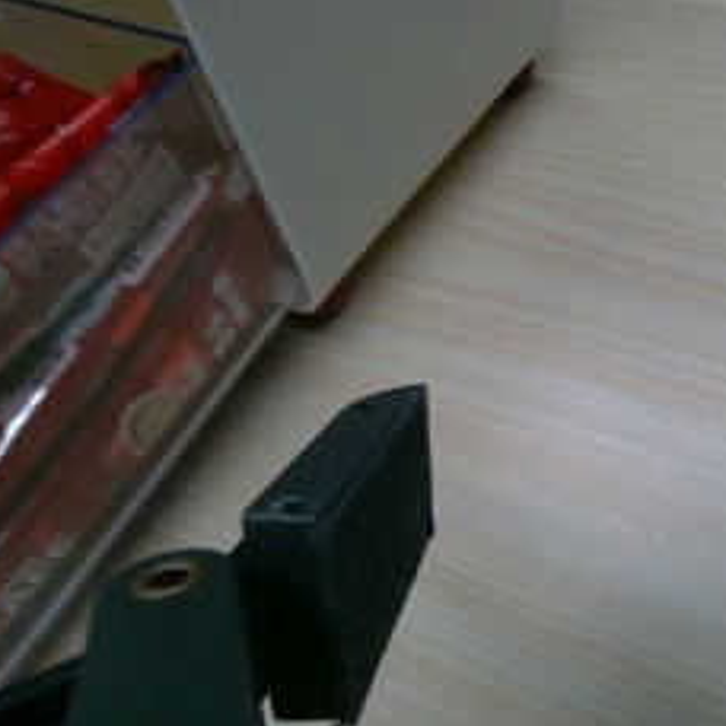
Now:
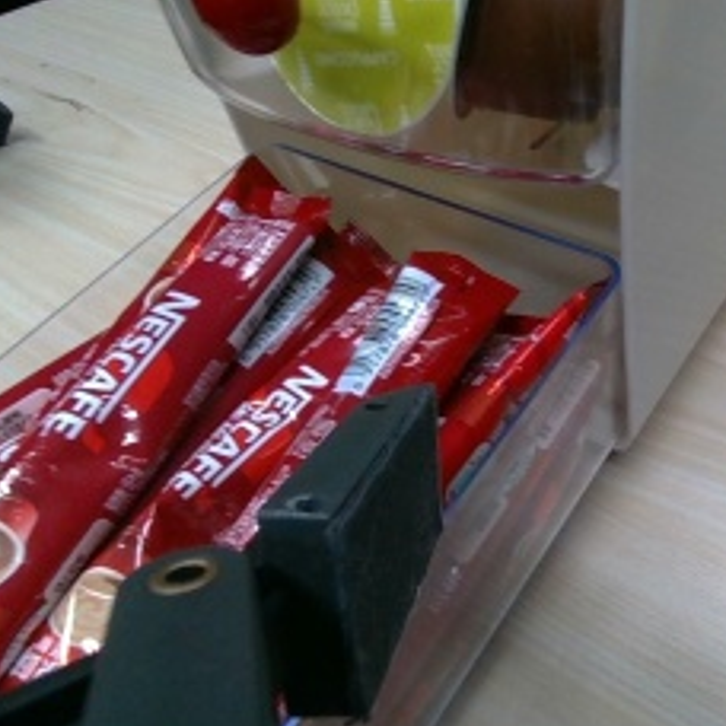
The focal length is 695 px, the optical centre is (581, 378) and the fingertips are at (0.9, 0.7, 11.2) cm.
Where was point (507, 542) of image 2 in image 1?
[104, 402]
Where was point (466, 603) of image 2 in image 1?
[39, 461]
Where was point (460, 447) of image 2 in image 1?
out of view
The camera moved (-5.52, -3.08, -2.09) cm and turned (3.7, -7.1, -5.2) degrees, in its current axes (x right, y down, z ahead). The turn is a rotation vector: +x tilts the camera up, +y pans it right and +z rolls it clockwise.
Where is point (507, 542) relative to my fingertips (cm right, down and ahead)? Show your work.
Match in image 1: (104, 402)
Lens distortion: small
With the camera's turn undone = (104, 402) rotated by (-3.7, 7.1, 5.2) degrees = (218, 407)
Disparity in x = 218 - 507 = -289 px
Pixels from centre = 218 - 581 = -363 px
Depth = (focal length * move right - pixels from centre * move ahead) / disparity = (695 * (-5.52) - (-363) * (-2.09)) / (-289) = (-3836.4 - 758.67) / (-289) = -4595.07 / (-289) = 15.9 cm
Right of the camera = (x - centre x) * depth / focal length = (507 - 581) * 15.9 / 695 = -1.7 cm
Down from the camera = (y - centre y) * depth / focal length = (542 - 378) * 15.9 / 695 = 3.8 cm
From the fingertips = (right, down, depth) - fingertips = (-1.7, 3.8, 15.9) - (0.9, 0.7, 11.2) = (-2.6, 3.1, 4.7) cm
Would the fingertips close on that exact spot? no
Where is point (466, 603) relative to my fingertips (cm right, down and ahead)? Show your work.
Match in image 1: (39, 461)
Lens distortion: small
With the camera's turn undone = (39, 461) rotated by (-3.7, 7.1, 5.2) degrees = (156, 456)
Disparity in x = 156 - 466 = -310 px
Pixels from centre = 156 - 581 = -425 px
Depth = (focal length * move right - pixels from centre * move ahead) / disparity = (695 * (-5.52) - (-425) * (-2.09)) / (-310) = (-3836.4 - 888.25) / (-310) = -4724.65 / (-310) = 15.2 cm
Right of the camera = (x - centre x) * depth / focal length = (466 - 581) * 15.2 / 695 = -2.5 cm
Down from the camera = (y - centre y) * depth / focal length = (603 - 378) * 15.2 / 695 = 4.9 cm
From the fingertips = (right, down, depth) - fingertips = (-2.5, 4.9, 15.2) - (0.9, 0.7, 11.2) = (-3.4, 4.2, 4.0) cm
Would the fingertips close on that exact spot? no
